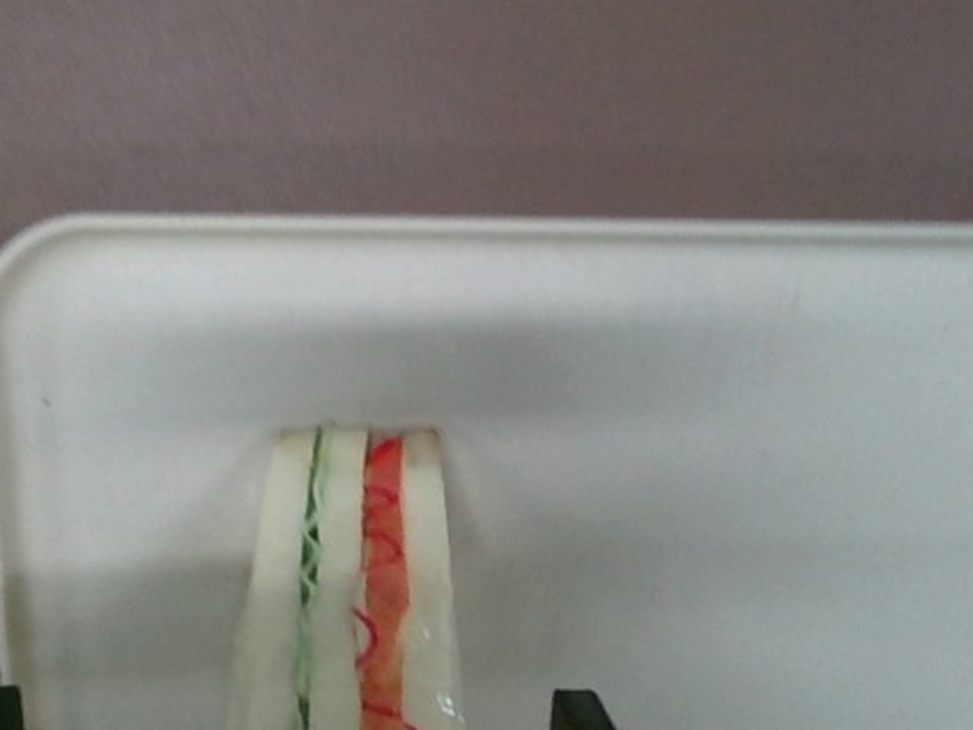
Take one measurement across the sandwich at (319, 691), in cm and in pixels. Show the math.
Actual span: about 5.5 cm
Endpoints: (230, 688), (460, 697)
Span in pixels = sqrt((460 - 230)^2 + (697 - 688)^2) = 230 px
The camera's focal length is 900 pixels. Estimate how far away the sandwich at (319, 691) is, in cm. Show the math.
Depth = focal length * actual span / span in pixels = 900 * 5.5 / 230 = 21.5 cm
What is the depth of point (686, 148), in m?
0.25
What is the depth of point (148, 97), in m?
0.24
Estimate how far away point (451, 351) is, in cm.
25.6
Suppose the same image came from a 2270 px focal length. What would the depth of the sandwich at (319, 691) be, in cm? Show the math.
Depth = focal length * actual span / span in pixels = 2270 * 5.5 / 230 = 54.3 cm
